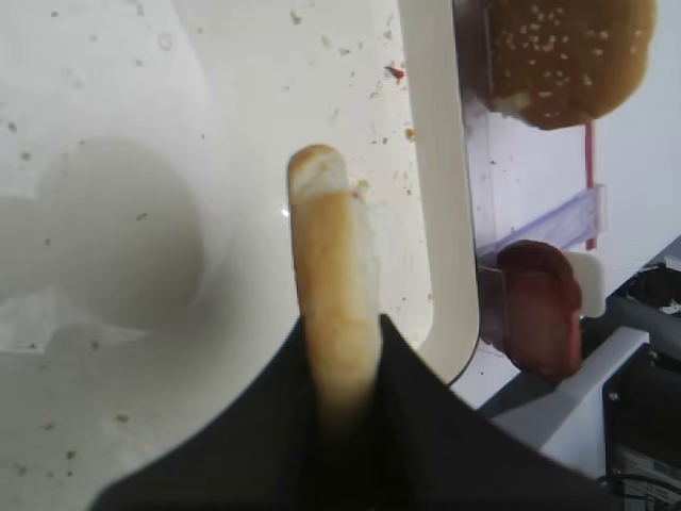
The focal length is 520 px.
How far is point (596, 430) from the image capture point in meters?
0.408

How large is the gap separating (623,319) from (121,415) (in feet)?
3.372

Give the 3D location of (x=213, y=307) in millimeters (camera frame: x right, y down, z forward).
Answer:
(-49, 29, 201)

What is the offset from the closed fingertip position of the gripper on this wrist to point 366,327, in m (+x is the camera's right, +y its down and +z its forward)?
(0.003, -0.012, -0.033)

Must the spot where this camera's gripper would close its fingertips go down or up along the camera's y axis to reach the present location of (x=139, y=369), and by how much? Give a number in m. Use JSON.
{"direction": "down", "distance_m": 0.021}

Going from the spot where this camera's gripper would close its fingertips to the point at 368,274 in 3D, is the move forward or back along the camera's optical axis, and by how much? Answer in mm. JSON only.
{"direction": "back", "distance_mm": 32}

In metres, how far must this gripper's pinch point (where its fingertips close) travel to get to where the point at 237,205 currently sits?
0.098

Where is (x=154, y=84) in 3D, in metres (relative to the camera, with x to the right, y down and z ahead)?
(-0.063, -0.049, 0.176)

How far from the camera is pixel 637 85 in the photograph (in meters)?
0.218

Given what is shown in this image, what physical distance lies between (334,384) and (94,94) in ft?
0.422

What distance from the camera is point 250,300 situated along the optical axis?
0.211m

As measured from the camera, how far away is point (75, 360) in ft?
0.561

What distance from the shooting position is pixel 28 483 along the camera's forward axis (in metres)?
0.166

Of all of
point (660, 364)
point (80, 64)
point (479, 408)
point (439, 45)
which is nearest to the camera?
point (80, 64)

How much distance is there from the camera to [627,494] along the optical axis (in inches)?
16.32

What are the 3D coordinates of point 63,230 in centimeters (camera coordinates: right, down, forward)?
(-8.7, 0.0, 16.4)

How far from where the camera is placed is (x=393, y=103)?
250 mm

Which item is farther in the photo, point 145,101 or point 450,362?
point 450,362

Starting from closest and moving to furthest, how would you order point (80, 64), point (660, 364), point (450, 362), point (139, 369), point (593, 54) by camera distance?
1. point (80, 64)
2. point (139, 369)
3. point (593, 54)
4. point (450, 362)
5. point (660, 364)

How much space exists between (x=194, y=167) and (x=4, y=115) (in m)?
0.059

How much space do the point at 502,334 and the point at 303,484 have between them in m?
0.241

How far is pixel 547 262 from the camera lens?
27.8cm

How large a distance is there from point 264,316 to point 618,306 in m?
1.006

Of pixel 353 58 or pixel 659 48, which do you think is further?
pixel 659 48

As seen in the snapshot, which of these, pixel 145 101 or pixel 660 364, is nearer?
pixel 145 101

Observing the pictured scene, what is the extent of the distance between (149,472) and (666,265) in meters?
1.255

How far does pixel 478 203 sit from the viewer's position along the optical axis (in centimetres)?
30.9
